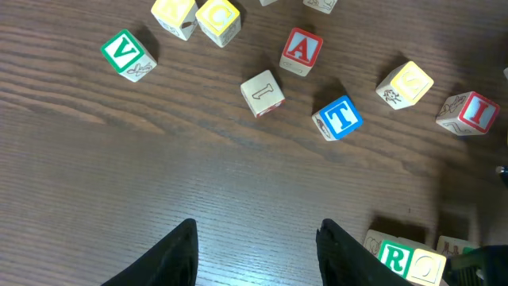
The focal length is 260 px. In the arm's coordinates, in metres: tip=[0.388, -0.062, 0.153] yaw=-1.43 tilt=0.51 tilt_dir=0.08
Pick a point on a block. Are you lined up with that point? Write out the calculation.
Block: pixel (125, 54)
Where the gripper would land: (249, 185)
Offset right in the image ≈ -0.111 m
Offset up in the image ≈ 0.117 m
Image right, in the arm's axes = (cos(yaw), sin(yaw)) = (cos(-1.43), sin(-1.43)) = (0.140, -0.990)
Image up, in the arm's axes = (-sin(yaw), cos(yaw)) = (0.990, 0.140)
Move = offset right × image right + offset up × image up = -0.111 × (0.140, -0.990) + 0.117 × (0.990, 0.140) = (0.100, 0.126) m
Target = tip + move = (0.388, -0.062) + (0.100, 0.126) = (0.488, 0.064) m
Length of the move = √(0.100² + 0.126²) = 0.161 m
Lined up (within 0.02 m)? 0.161 ≥ 0.02, so no
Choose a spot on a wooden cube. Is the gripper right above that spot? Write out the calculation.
Wooden cube: pixel (262, 92)
Where the gripper would land: (249, 185)
Offset right in the image ≈ 0.010 m
Offset up in the image ≈ 0.083 m
Image right, in the arm's axes = (cos(yaw), sin(yaw)) = (cos(-1.43), sin(-1.43)) = (0.140, -0.990)
Image up, in the arm's axes = (-sin(yaw), cos(yaw)) = (0.990, 0.140)
Move = offset right × image right + offset up × image up = 0.010 × (0.140, -0.990) + 0.083 × (0.990, 0.140) = (0.084, 0.002) m
Target = tip + move = (0.388, -0.062) + (0.084, 0.002) = (0.472, -0.060) m
Length of the move = √(0.084² + 0.002²) = 0.084 m
Lined up (within 0.02 m)? 0.084 ≥ 0.02, so no
